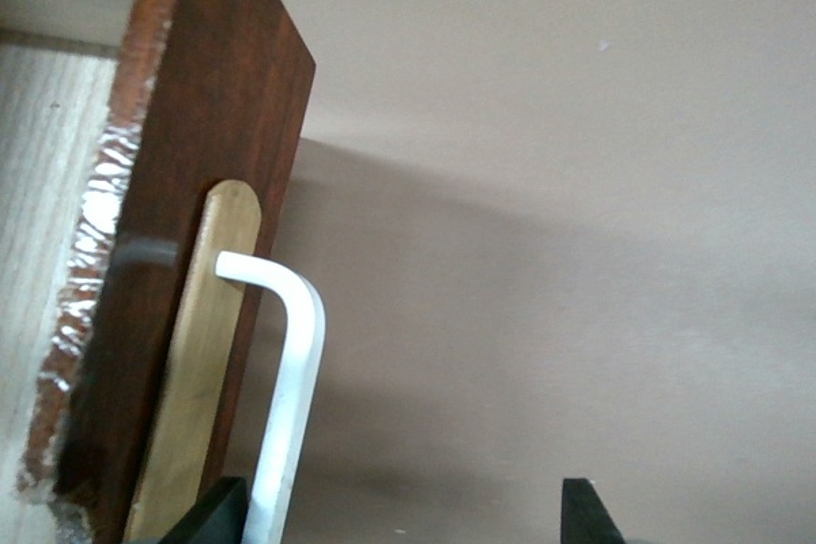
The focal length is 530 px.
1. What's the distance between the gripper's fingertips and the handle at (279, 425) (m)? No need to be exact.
0.05
